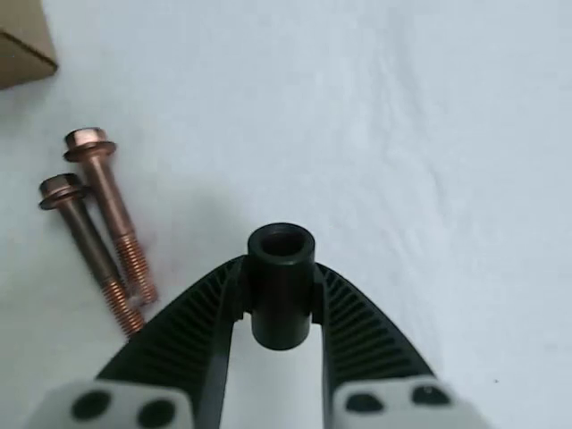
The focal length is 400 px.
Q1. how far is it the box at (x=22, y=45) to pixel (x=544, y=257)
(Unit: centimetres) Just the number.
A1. 22.1

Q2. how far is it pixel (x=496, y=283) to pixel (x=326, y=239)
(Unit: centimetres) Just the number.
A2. 6.9

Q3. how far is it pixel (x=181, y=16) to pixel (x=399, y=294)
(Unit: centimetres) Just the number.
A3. 14.9

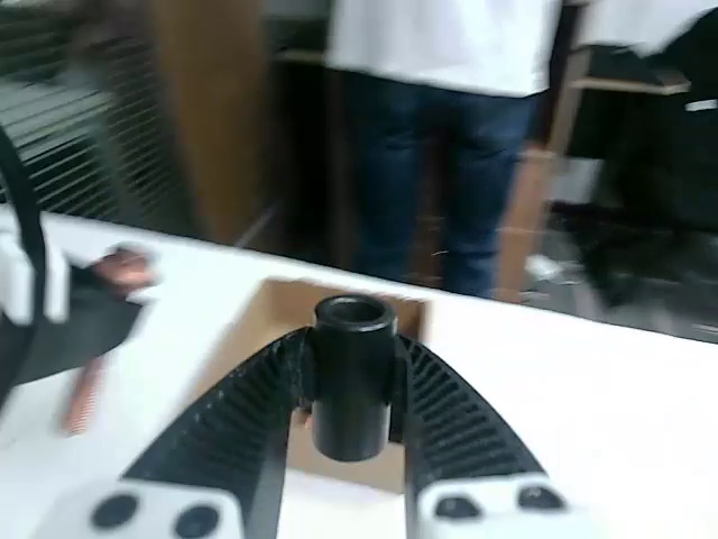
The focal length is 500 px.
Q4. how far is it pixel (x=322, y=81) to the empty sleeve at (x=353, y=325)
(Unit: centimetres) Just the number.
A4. 170.8

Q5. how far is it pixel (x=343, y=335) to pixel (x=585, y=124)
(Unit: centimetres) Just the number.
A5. 187.3

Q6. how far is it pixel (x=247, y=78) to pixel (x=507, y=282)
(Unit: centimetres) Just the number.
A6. 87.1

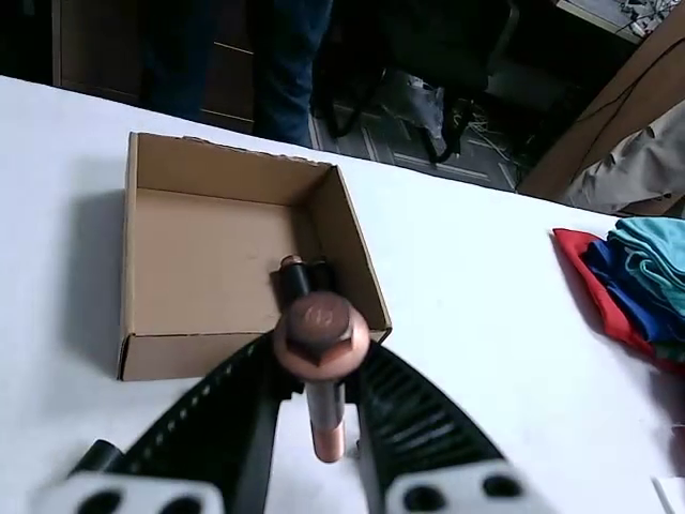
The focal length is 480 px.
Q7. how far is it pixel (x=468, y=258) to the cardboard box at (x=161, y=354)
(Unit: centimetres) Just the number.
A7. 30.8

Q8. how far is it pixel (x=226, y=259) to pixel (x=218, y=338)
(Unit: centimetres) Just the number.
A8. 10.2

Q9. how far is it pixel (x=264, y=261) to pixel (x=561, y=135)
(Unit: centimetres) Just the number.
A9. 216.7

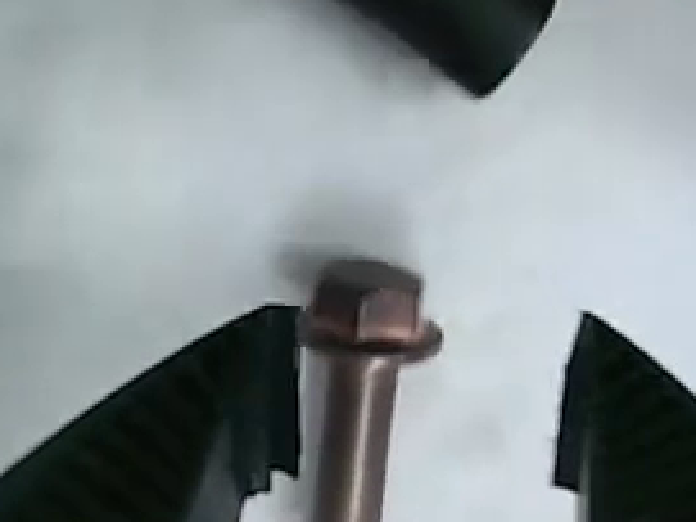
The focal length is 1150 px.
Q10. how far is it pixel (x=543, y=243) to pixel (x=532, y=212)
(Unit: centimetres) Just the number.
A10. 0.5

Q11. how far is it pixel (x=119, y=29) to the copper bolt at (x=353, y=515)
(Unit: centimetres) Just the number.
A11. 7.3

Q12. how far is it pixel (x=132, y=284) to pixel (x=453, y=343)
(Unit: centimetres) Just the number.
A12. 4.6

